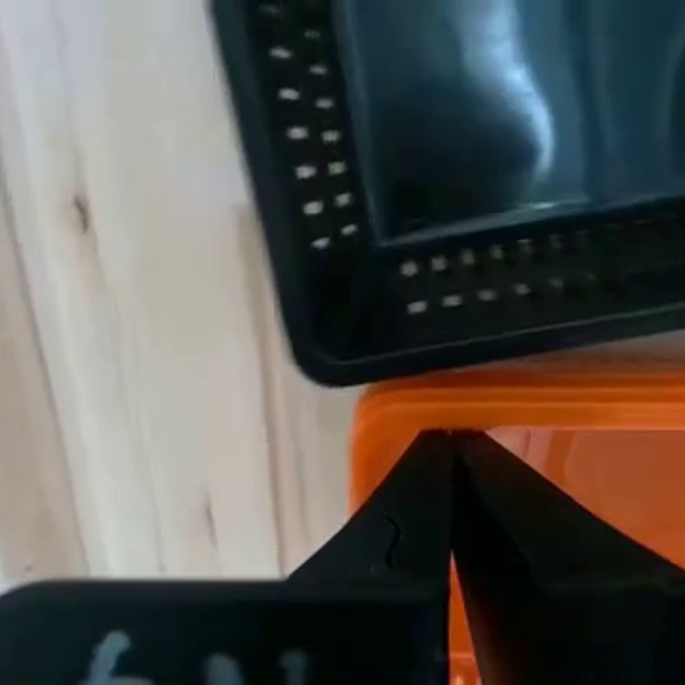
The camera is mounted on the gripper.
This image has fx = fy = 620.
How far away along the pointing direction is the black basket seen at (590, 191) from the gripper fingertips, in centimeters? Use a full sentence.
Only counting the approach direction, the black basket seen at (590, 191) is forward of the fingertip plane by 10.7 cm.
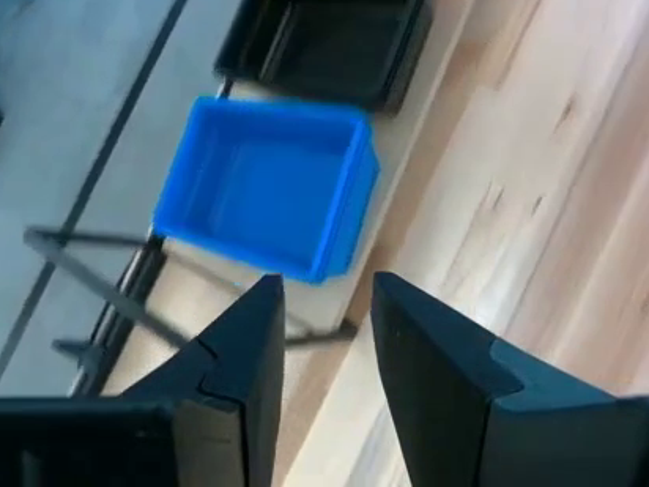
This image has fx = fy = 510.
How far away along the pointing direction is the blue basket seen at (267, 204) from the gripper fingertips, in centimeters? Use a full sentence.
Only counting the approach direction, the blue basket seen at (267, 204) is forward of the fingertip plane by 30.7 cm.
